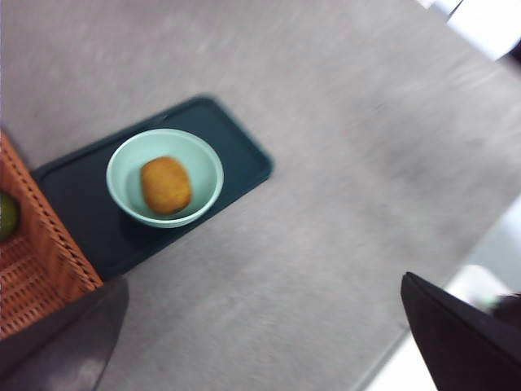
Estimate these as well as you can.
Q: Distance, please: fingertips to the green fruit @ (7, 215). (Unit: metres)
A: 0.344 m
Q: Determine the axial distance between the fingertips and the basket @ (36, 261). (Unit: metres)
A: 0.229 m
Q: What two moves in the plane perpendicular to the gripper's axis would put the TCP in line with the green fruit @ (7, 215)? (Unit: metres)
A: left: 0.251 m; down: 0.072 m
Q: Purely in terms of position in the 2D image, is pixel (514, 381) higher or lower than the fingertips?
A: lower
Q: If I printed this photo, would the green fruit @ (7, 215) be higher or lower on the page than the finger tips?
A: higher
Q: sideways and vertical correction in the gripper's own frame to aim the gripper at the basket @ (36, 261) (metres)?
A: left: 0.238 m; down: 0.126 m
